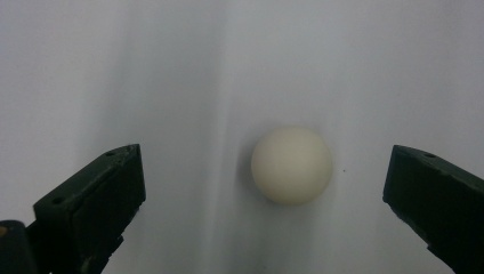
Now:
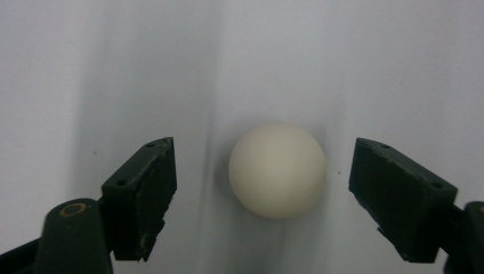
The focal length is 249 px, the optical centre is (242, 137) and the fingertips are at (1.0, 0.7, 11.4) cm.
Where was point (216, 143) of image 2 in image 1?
[234, 144]
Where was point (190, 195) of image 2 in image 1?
[207, 190]
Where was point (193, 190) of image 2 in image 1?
[211, 184]
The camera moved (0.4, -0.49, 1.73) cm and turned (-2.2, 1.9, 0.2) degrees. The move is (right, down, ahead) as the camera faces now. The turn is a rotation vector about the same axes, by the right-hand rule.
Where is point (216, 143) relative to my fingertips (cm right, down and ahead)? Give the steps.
In image 1: (234, 144)
Lens distortion: small
Without the rotation = (234, 144) rotated by (2.2, -1.9, -0.2) degrees = (226, 134)
Disparity in x = 226 − 216 = 10 px
Pixels from centre = 226 − 242 = -16 px
Depth = (focal length × move right − pixels from centre × move ahead) / disparity = (249 × 0.4 − (-16) × 1.73) / 10 = (99.6 − (-27.68)) / 10 = 127.28 / 10 = 12.7 cm
Right of the camera = (x − centre x) × depth / focal length = (216 − 242) × 12.7 / 249 = -1.3 cm
Down from the camera = (y − centre y) × depth / focal length = (143 − 137) × 12.7 / 249 = 0.3 cm
Offset = (right, down, depth) − fingertips = (-1.3, 0.3, 12.7) − (1.0, 0.7, 11.4) = (-2.3, -0.4, 1.3) cm
Is that point where the fingertips would close? maybe
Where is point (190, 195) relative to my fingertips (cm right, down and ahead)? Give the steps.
In image 1: (207, 190)
Lens distortion: small
Without the rotation = (207, 190) rotated by (2.2, -1.9, -0.2) degrees = (199, 180)
Disparity in y = 180 − 195 = -15 px
Pixels from centre = 180 − 137 = 43 px
Depth = (focal length × move down − pixels from centre × move ahead) / disparity = (249 × (-0.49) − 43 × 1.73) / (-15) = (-122.01 − 74.39) / (-15) = -196.4 / (-15) = 13.1 cm
Right of the camera = (x − centre x) × depth / focal length = (190 − 242) × 13.1 / 249 = -2.7 cm
Down from the camera = (y − centre y) × depth / focal length = (195 − 137) × 13.1 / 249 = 3.1 cm
Offset = (right, down, depth) − fingertips = (-2.7, 3.1, 13.1) − (1.0, 0.7, 11.4) = (-3.7, 2.4, 1.7) cm
Is that point where the fingertips would close? no
